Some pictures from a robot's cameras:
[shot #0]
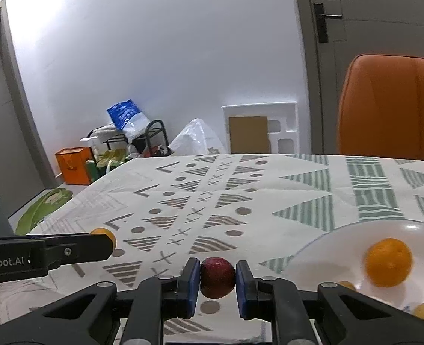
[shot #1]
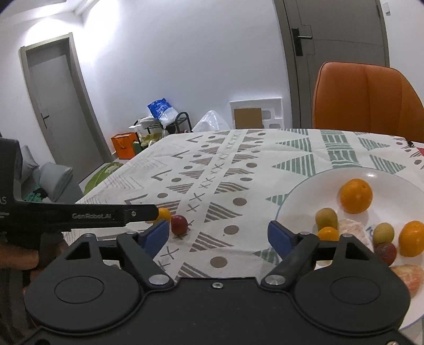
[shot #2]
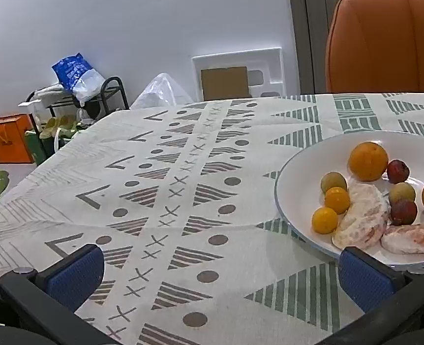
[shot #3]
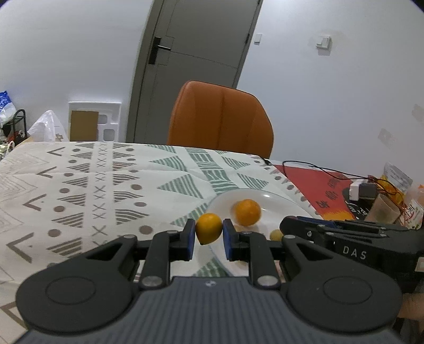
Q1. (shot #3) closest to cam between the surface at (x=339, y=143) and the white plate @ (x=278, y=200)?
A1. That would be the white plate @ (x=278, y=200).

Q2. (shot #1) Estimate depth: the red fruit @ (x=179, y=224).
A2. About 0.24 m from the camera.

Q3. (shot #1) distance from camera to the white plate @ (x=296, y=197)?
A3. The depth is 0.21 m.

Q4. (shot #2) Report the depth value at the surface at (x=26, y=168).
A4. Maybe 2.38 m.

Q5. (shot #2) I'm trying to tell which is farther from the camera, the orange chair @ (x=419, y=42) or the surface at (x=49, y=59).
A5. The more distant is the surface at (x=49, y=59).

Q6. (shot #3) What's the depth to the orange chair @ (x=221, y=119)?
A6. Maybe 0.78 m.

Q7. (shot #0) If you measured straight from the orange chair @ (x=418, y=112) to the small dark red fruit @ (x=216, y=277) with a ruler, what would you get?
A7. Just about 0.70 m.

